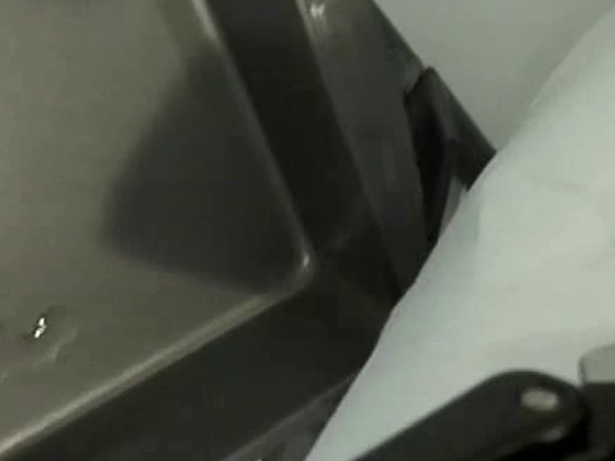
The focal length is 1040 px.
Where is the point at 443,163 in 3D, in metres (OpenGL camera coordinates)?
(0.053, 0.026, -0.400)

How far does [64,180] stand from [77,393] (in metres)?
0.08

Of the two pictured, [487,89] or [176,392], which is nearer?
[176,392]

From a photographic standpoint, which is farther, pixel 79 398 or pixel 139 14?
pixel 79 398

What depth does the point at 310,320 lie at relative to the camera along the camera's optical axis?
0.37 meters

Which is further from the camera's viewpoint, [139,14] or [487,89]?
[487,89]

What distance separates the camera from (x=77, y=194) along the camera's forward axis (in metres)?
0.33

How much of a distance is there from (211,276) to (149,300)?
0.02m

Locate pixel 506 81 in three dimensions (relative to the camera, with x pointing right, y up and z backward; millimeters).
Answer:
(83, 62, -425)

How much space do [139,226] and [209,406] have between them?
0.06 metres

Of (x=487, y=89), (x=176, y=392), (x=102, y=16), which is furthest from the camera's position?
(x=487, y=89)

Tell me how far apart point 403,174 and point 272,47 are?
5.5 centimetres

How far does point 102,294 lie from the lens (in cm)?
35.1

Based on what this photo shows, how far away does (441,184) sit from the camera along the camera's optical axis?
0.40 m

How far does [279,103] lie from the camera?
1.085ft

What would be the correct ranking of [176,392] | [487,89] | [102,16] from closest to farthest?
[102,16], [176,392], [487,89]

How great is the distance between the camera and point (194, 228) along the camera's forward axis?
0.35 metres

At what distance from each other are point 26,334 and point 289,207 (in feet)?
0.30

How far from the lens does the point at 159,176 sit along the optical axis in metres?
0.34

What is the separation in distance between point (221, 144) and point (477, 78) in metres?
0.12

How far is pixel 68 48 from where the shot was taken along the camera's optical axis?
0.31 meters

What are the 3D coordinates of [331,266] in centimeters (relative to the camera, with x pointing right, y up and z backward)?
(0.9, -1.3, -37.0)

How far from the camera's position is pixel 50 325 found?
34.8cm
